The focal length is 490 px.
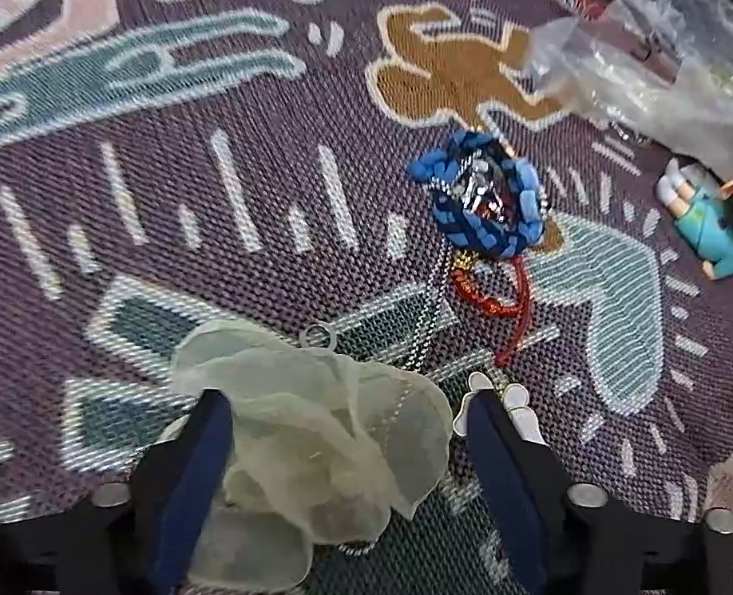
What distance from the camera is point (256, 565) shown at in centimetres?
13.2

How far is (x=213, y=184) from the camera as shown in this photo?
185mm

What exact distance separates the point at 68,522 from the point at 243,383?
83mm

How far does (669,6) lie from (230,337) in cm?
40.7

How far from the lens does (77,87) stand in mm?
185

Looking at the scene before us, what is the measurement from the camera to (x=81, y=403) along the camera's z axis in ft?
0.447

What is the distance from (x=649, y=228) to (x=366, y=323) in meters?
0.194

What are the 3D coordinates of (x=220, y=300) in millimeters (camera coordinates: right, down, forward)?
(-50, 1, 166)

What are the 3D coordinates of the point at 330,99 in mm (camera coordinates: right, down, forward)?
(-17, -95, 223)

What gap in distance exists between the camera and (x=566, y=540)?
70 millimetres

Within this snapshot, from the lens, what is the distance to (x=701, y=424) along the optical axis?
20.5cm

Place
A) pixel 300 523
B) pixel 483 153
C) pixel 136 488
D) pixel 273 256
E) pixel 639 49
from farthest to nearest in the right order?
pixel 639 49, pixel 483 153, pixel 273 256, pixel 300 523, pixel 136 488

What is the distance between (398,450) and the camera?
6.10 inches

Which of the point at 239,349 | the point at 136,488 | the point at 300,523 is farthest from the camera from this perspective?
the point at 239,349

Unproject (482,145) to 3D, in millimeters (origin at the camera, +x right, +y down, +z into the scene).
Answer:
(55, -70, 217)

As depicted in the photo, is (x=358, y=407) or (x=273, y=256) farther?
(x=273, y=256)

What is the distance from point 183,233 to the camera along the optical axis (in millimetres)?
172

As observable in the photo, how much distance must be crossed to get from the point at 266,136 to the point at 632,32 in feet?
0.906

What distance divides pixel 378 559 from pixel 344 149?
16.6 centimetres

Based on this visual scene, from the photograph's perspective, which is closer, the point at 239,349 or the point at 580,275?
the point at 239,349

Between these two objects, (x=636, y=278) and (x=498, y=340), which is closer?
(x=498, y=340)

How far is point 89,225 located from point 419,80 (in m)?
0.184

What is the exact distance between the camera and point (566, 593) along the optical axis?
0.065 metres
